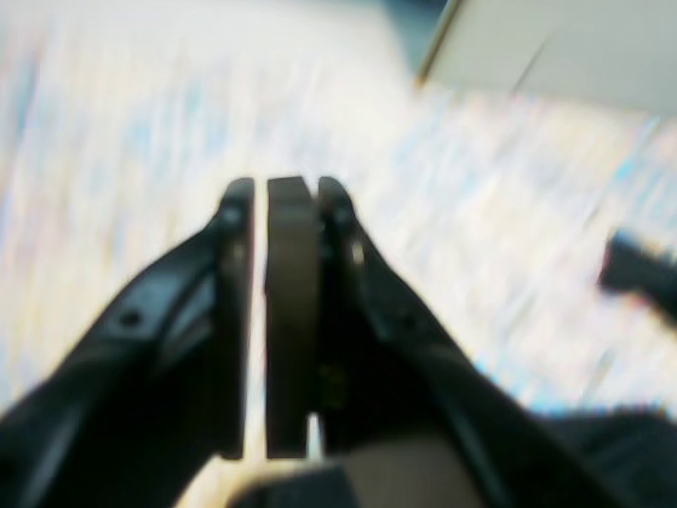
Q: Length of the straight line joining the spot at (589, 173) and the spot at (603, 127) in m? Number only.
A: 0.09
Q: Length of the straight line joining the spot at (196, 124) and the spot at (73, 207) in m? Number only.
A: 0.14
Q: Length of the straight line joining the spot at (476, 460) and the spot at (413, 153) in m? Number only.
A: 0.58
